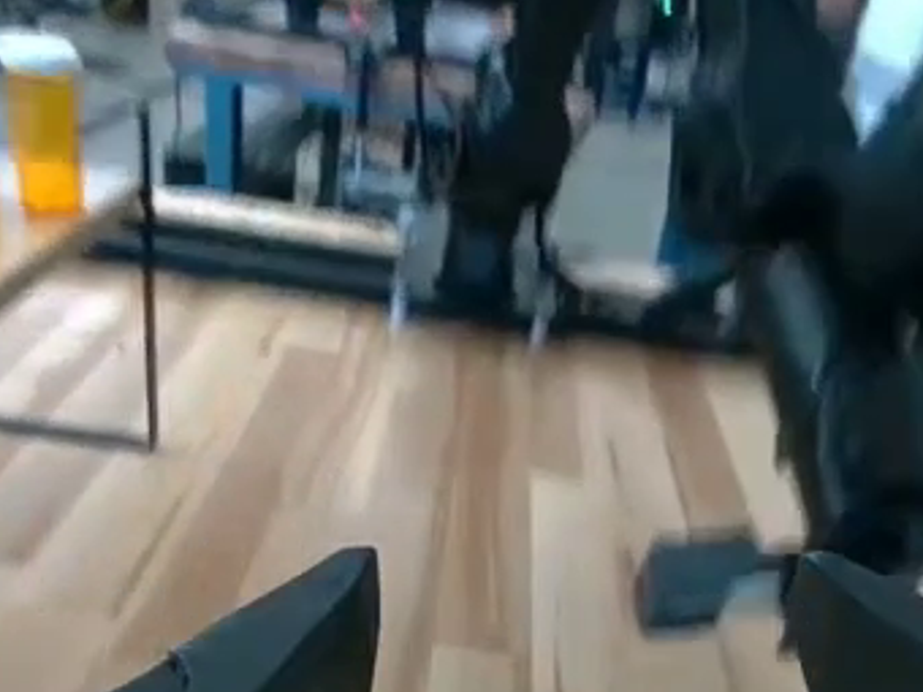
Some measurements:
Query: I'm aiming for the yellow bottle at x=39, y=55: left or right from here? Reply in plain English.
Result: Measured against the claw, the yellow bottle at x=39, y=55 lies left.
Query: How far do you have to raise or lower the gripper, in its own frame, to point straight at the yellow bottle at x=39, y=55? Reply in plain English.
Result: In the tool frame, the vertical correction needed to align with the yellow bottle at x=39, y=55 is 0.079 m up.
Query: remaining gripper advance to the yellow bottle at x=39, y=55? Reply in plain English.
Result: Along the gripper's pointing direction, the yellow bottle at x=39, y=55 lies ahead of the fingertips by 0.249 m.
